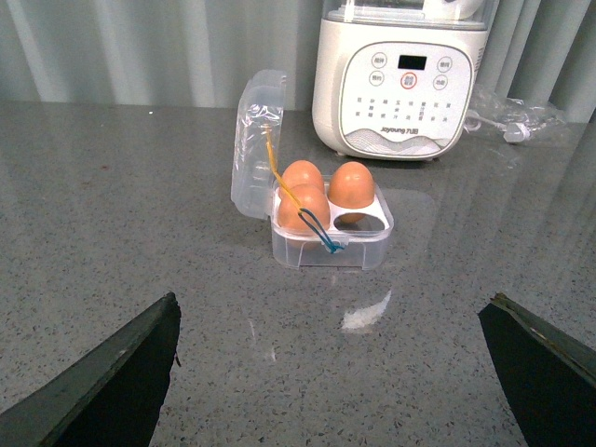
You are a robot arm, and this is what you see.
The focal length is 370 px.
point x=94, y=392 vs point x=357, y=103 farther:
point x=357, y=103
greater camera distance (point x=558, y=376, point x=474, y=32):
point x=474, y=32
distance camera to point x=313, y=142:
22.4in
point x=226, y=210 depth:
15.0in
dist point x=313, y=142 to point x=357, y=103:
5.4in
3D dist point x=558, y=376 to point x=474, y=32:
17.4in
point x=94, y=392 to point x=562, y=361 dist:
3.5in
